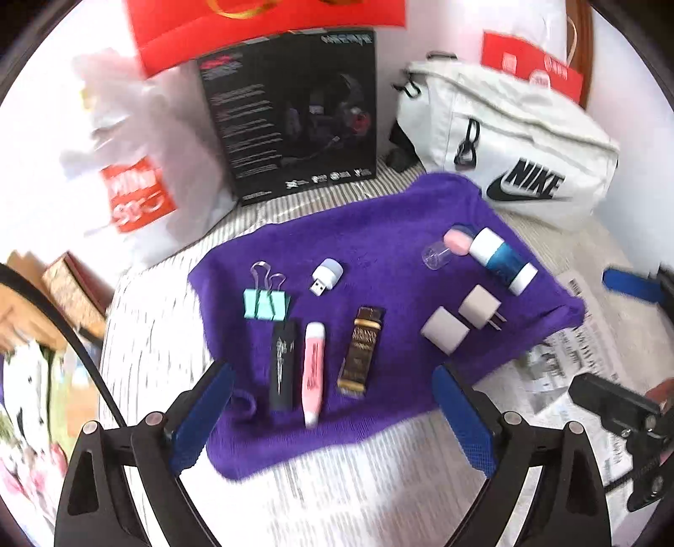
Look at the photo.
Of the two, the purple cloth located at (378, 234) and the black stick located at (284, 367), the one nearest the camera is the black stick.
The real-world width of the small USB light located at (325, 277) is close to 2.4cm.
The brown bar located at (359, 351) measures 2.2cm across.
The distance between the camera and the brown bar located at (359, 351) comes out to 20.5cm.
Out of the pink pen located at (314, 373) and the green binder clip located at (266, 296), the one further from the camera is the green binder clip.
